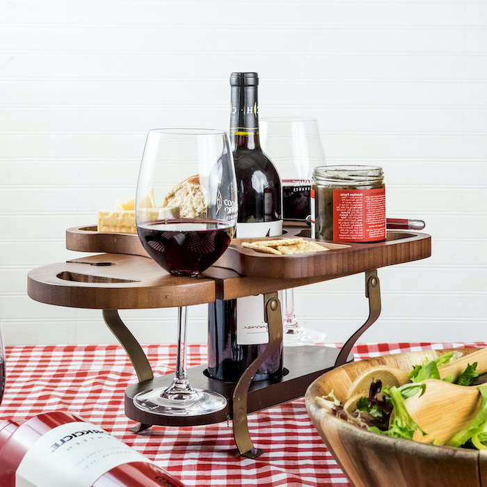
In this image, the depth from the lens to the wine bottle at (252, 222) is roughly 114 centimetres.
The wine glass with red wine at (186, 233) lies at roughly 98 centimetres from the camera.
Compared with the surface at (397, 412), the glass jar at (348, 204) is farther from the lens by 33 centimetres.
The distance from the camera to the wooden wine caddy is 100 centimetres.
